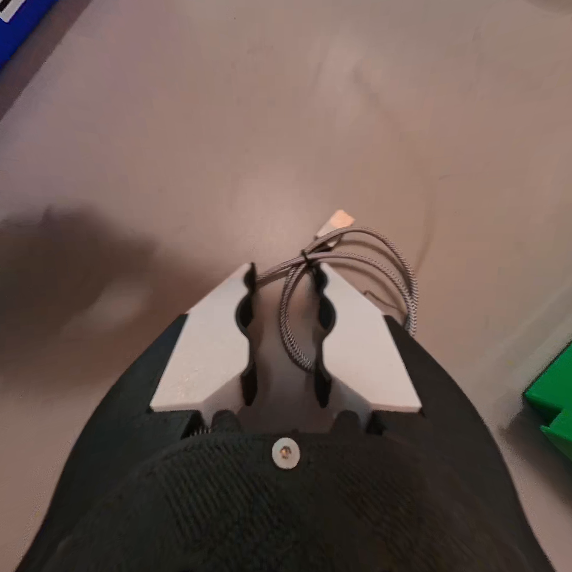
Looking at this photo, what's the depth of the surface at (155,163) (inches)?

Around 6.5 inches.

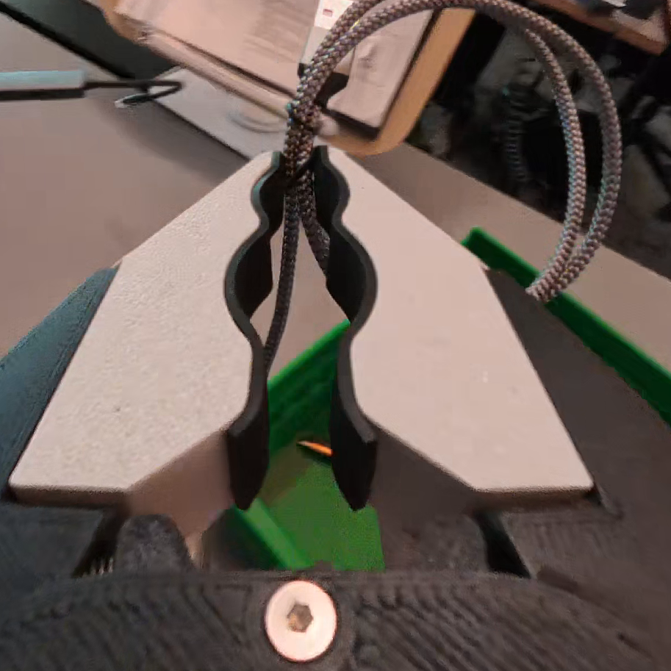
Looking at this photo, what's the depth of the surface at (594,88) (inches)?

Around 5.8 inches.

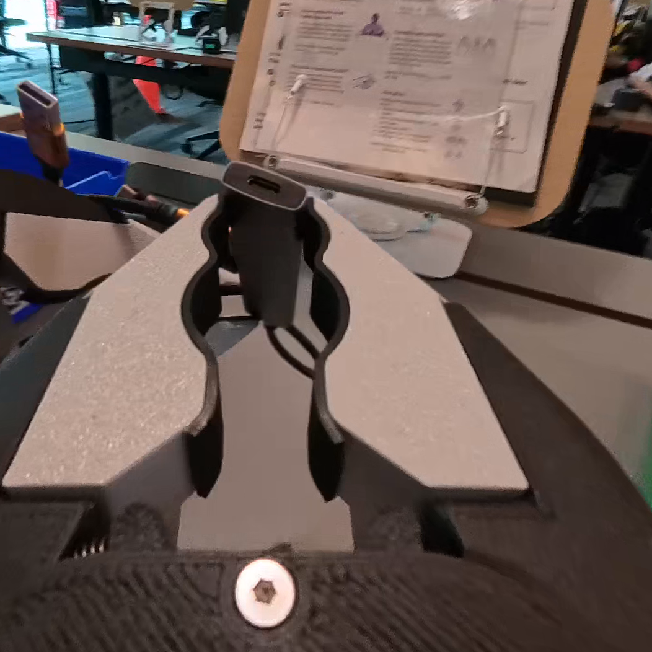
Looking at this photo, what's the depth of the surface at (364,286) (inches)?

Around 3.9 inches.

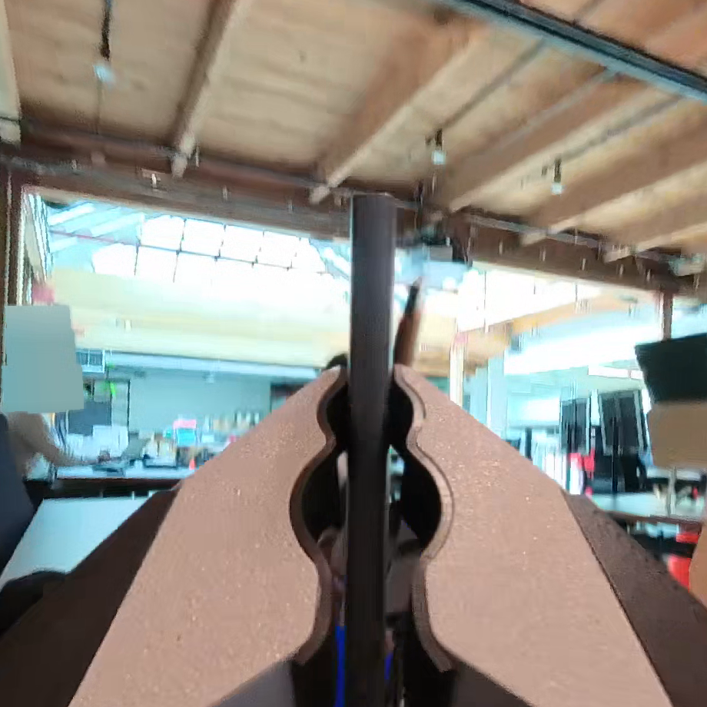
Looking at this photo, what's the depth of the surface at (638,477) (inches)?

Around 134.7 inches.

